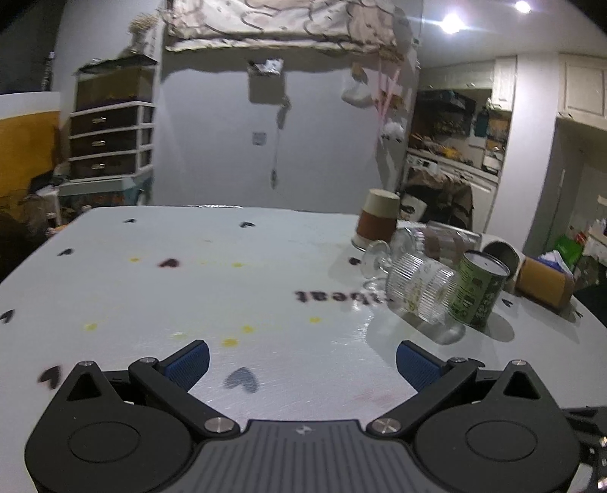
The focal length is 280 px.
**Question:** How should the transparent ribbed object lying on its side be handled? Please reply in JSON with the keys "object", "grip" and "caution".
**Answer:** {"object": "transparent ribbed vessel", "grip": "gentle and even, from opposite sides", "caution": "it may be fragile and could roll"}

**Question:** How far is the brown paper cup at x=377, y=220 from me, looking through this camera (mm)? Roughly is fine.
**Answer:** 462 mm

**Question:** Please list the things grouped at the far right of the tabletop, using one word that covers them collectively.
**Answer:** Containers

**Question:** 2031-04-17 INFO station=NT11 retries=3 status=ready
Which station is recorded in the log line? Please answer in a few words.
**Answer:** Station NT11

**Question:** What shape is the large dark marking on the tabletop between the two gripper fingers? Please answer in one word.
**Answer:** Heart

